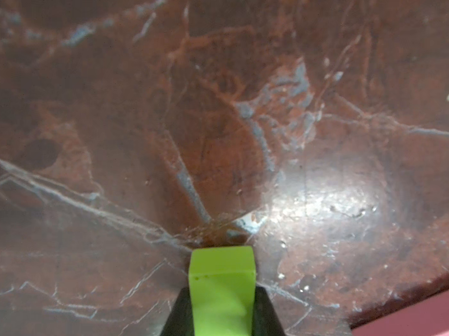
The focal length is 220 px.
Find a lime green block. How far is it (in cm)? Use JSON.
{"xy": [222, 267], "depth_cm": 7.9}
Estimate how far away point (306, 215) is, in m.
0.09
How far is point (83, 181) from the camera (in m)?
0.08
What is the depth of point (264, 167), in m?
0.08
